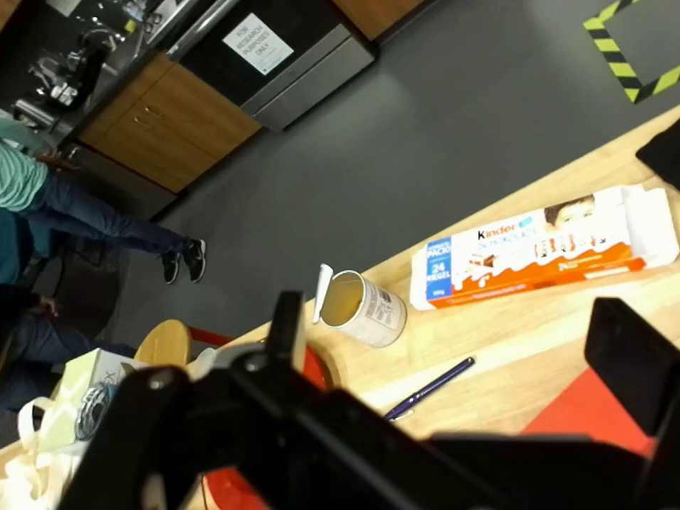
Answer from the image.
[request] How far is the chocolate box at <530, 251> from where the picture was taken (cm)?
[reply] 58.0
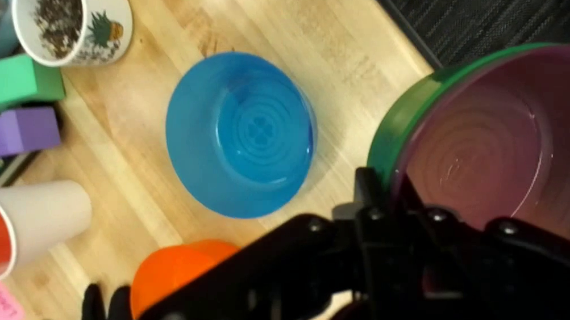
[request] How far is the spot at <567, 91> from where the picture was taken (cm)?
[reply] 17.1
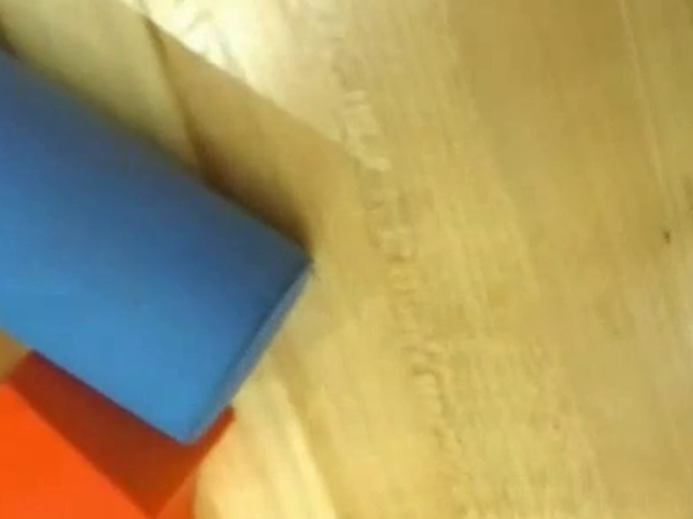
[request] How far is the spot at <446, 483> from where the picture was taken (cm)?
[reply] 25.1
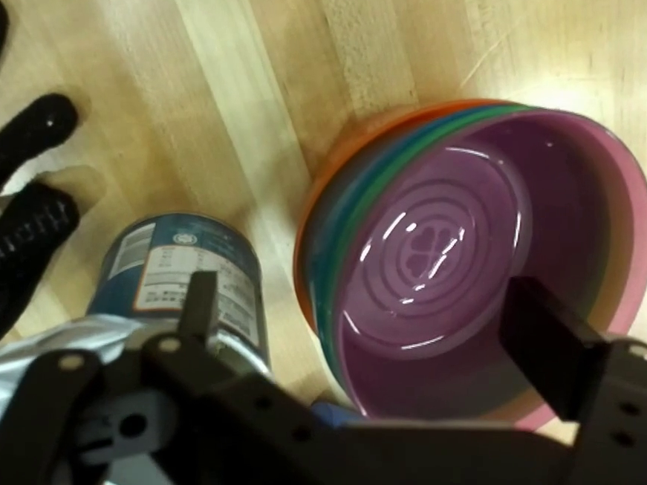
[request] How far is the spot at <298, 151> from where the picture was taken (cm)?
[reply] 23.4
